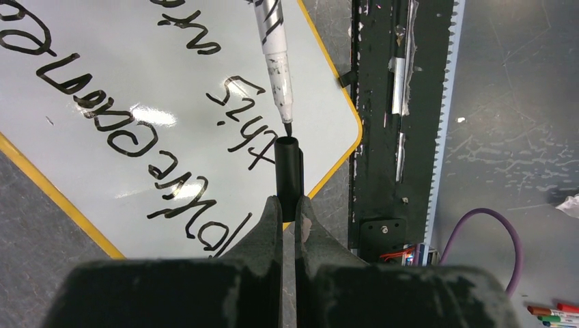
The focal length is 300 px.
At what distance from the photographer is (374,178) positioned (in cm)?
41.8

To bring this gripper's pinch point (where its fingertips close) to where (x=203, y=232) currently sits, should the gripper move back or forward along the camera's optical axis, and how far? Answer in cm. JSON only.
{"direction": "forward", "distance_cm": 8.4}

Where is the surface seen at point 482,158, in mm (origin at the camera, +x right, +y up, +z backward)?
(270, 9, -421)

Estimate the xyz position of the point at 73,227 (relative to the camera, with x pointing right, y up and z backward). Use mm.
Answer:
(-307, -87, -406)

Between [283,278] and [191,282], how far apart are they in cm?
4.6

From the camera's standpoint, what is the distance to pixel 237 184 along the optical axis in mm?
253

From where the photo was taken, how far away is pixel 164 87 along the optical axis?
22.0 cm

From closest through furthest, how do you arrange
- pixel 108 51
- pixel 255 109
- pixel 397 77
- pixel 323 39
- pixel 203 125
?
pixel 108 51 < pixel 203 125 < pixel 255 109 < pixel 323 39 < pixel 397 77

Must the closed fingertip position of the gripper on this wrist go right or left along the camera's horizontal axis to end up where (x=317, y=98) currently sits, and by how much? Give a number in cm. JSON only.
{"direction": "right", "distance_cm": 2.7}

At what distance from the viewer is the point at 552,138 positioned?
1.373ft

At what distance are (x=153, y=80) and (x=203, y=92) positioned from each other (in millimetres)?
38

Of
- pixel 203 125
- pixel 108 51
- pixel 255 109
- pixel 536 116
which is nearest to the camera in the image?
pixel 108 51

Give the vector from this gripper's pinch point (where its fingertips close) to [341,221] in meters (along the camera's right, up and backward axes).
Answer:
(0.072, -0.066, -0.291)

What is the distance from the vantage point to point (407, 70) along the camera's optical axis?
367 mm

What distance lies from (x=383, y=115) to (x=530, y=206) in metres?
0.292

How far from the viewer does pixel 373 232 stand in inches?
17.53

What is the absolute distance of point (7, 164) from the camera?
1.208 ft

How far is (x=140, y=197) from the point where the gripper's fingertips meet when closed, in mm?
120

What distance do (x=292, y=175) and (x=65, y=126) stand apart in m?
0.153

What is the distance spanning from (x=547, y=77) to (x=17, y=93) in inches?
21.44

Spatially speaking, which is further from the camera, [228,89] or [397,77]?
[397,77]

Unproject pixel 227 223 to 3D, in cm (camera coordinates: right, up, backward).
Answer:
(-5.6, -4.9, -24.6)

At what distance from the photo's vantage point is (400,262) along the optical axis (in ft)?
1.516

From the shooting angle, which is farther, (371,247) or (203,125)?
(371,247)

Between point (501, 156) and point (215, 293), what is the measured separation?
1.633 feet

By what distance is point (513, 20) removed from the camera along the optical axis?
1.172ft

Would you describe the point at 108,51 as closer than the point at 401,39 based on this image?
Yes
